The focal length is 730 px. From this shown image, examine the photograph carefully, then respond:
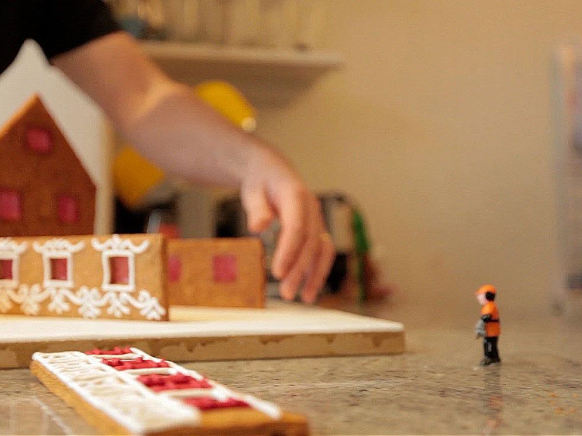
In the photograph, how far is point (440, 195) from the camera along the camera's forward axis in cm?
240

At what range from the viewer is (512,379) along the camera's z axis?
55 cm

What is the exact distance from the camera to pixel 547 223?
2498mm

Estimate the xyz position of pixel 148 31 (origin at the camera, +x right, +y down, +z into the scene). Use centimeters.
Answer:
(-37, -48, 188)

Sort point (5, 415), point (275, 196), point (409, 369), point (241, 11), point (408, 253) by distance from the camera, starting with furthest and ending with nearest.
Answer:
point (408, 253) → point (241, 11) → point (275, 196) → point (409, 369) → point (5, 415)

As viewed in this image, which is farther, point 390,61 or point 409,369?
point 390,61

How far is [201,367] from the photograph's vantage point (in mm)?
613

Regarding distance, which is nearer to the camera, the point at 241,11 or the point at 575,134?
the point at 241,11

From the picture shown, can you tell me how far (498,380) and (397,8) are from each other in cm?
199

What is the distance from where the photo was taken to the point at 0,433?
36 cm

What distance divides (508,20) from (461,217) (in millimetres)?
679

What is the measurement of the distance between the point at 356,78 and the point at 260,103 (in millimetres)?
331

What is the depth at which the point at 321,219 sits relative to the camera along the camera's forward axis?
3.63 feet

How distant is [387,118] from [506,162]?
1.49ft

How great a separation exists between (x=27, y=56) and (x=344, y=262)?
0.87 metres

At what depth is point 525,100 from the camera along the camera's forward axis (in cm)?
250

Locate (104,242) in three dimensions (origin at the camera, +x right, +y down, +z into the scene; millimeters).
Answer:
(-190, 25, 737)

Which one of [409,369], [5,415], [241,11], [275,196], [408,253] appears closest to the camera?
[5,415]

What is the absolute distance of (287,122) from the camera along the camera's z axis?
2236 millimetres

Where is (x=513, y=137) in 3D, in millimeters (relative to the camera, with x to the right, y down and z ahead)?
(748, -272, 2485)

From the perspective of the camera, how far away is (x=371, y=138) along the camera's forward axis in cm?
232

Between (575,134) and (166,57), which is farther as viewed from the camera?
(575,134)

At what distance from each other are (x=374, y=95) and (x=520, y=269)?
770mm
